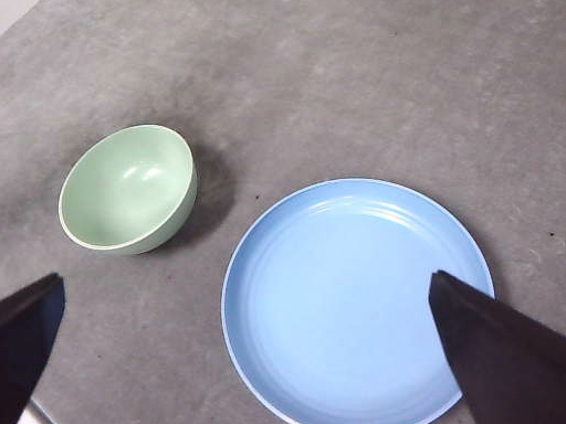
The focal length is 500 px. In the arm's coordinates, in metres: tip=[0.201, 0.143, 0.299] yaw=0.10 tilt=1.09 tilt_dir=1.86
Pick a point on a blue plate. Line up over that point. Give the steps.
Blue plate: at (354, 304)
Going straight down, the gripper lands: below the image
Error right in the image ≈ -0.003 m
Error up in the image ≈ 0.111 m
Image right, in the arm's axes = (cos(yaw), sin(yaw)) = (cos(0.10), sin(0.10)) = (0.995, 0.100)
Image up, in the arm's axes = (-sin(yaw), cos(yaw)) = (-0.100, 0.995)
Move = error right × image right + error up × image up = -0.003 × (0.995, 0.100) + 0.111 × (-0.100, 0.995) = (-0.014, 0.110) m
Goal = tip + move = (0.201, 0.143) + (-0.014, 0.110) = (0.187, 0.253) m
Length of the move = √((-0.014)² + 0.110²) = 0.111 m
Lined up already (within 0.02 m)? 0.111 ≥ 0.02, so no
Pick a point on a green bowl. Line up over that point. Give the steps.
Green bowl: at (128, 188)
Going straight down, the gripper lands: below the image
Error right in the image ≈ -0.215 m
Error up in the image ≈ 0.259 m
Image right, in the arm's axes = (cos(yaw), sin(yaw)) = (cos(0.10), sin(0.10)) = (0.995, 0.100)
Image up, in the arm's axes = (-sin(yaw), cos(yaw)) = (-0.100, 0.995)
Move = error right × image right + error up × image up = -0.215 × (0.995, 0.100) + 0.259 × (-0.100, 0.995) = (-0.240, 0.236) m
Goal = tip + move = (0.201, 0.143) + (-0.240, 0.236) = (-0.039, 0.379) m
Length of the move = √((-0.240)² + 0.236²) = 0.337 m
Lined up already (within 0.02 m)? 0.337 ≥ 0.02, so no
